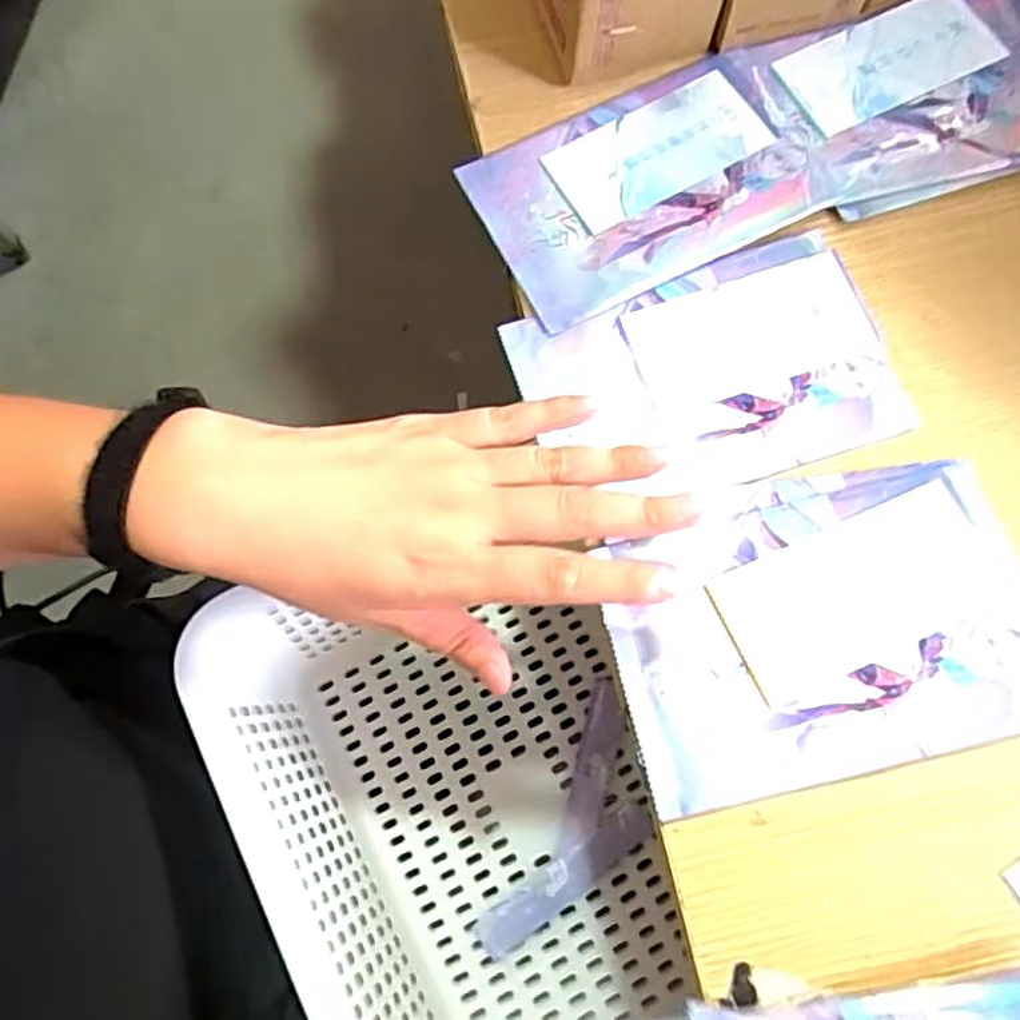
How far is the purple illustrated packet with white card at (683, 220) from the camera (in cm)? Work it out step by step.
Edges: (498, 253), (802, 116)
Physical size ≈ 17.9 cm
Size in pixels = √((802 − 498)² + (253 − 116)²) = 333 px
Focal length ≈ 780 px
Depth = focal length × physical size ÷ size in pixels = 780 × 17.9 ÷ 333 = 41.9 cm
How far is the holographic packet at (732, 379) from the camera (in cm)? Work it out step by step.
Edges: (540, 442), (881, 341)
Physical size ≈ 17.7 cm
Size in pixels = √((881 − 540)² + (442 − 341)²) = 356 px
Depth = focal length × physical size ÷ size in pixels = 780 × 17.7 ÷ 356 = 38.8 cm
